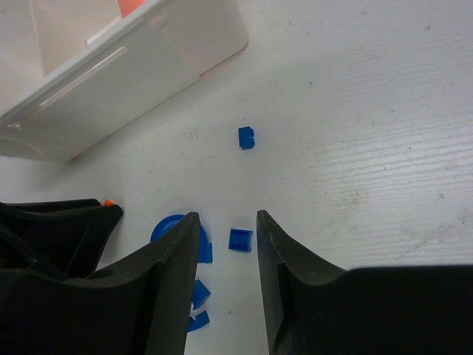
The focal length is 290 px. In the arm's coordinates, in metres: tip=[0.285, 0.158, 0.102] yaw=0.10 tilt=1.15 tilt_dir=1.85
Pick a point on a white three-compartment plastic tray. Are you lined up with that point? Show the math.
White three-compartment plastic tray: at (84, 69)
Spot straight below the gripper: (271, 227)
Gap right in the image ≈ -0.104 m
Gap up in the image ≈ 0.106 m
Image right, in the arm's axes = (cos(yaw), sin(yaw)) = (cos(0.10), sin(0.10)) = (0.995, 0.100)
Image up, in the arm's axes = (-sin(yaw), cos(yaw)) = (-0.100, 0.995)
Move = gap right · image right + gap up · image up = -0.104 · (0.995, 0.100) + 0.106 · (-0.100, 0.995) = (-0.114, 0.095) m
Goal = tip + move = (0.285, 0.158) + (-0.114, 0.095) = (0.171, 0.253) m
Length of the move = √((-0.114)² + 0.095²) = 0.148 m
Lined up (within 0.02 m)? 0.148 ≥ 0.02, so no
